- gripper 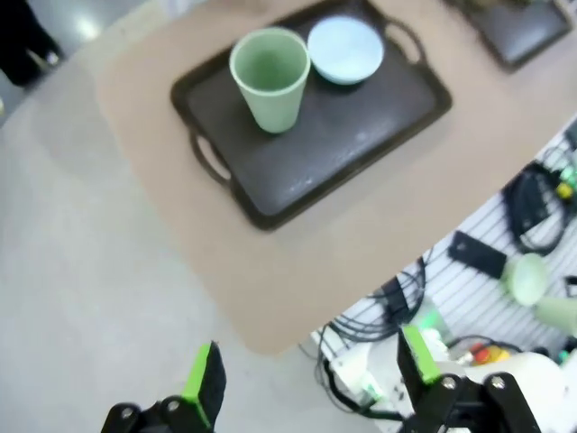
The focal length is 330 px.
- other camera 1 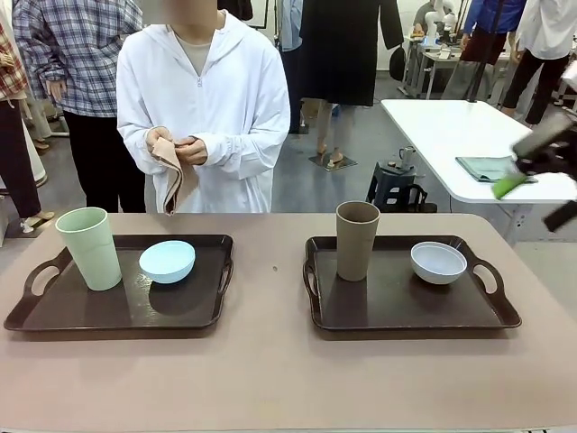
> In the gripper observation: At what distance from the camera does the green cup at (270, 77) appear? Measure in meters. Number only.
0.444
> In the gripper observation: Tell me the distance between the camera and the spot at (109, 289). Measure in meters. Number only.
1.439
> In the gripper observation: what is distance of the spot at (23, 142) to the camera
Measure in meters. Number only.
1.467
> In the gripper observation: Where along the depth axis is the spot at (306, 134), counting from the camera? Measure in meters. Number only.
0.490
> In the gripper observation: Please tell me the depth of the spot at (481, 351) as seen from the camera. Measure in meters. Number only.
0.579
